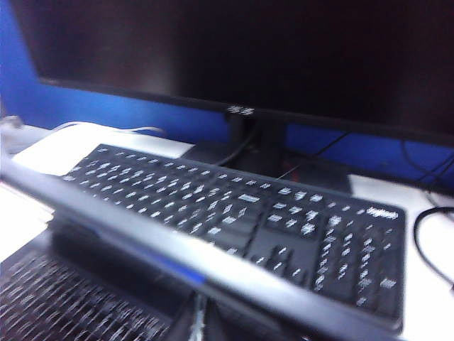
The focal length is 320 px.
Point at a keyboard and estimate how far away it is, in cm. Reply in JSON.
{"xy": [333, 243], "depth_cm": 34.0}
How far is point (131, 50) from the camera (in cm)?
37.1
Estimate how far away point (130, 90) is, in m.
0.406
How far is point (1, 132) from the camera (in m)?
0.739
